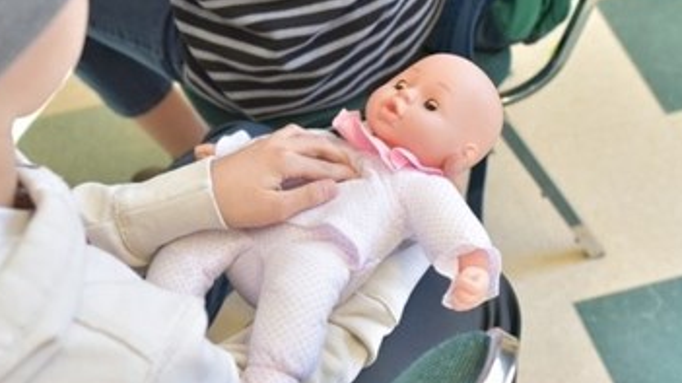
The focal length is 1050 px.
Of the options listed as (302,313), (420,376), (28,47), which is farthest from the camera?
(302,313)

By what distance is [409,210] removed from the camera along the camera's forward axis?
39.5 inches

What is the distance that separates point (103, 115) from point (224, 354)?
122cm

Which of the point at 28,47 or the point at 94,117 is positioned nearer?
the point at 28,47

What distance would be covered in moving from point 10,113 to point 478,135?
22.0 inches

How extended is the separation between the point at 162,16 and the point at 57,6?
27.0 inches

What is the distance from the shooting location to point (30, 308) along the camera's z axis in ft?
1.94

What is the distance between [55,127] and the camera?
1873 mm

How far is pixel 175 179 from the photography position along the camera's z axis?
968mm

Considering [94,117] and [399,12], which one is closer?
[399,12]

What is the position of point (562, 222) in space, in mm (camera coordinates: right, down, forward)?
(360, 51, 1722)

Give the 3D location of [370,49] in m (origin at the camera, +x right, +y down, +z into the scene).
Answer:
(0.03, -0.15, 1.14)

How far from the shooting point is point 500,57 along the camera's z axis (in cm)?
127

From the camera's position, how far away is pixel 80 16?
612 mm

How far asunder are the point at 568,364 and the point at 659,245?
0.87 feet

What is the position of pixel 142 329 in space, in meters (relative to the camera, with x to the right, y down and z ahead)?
(-0.12, 0.09, 0.64)

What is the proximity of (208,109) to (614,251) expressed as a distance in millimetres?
750

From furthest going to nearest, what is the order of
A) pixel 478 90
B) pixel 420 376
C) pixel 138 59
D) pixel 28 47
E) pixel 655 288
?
pixel 655 288 > pixel 138 59 > pixel 478 90 > pixel 420 376 > pixel 28 47

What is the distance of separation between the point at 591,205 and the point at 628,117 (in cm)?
20

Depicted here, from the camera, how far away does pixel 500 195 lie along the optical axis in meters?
1.76

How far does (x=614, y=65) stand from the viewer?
1.91 m

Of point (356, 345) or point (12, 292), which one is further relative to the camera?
point (356, 345)

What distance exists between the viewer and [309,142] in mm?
1013
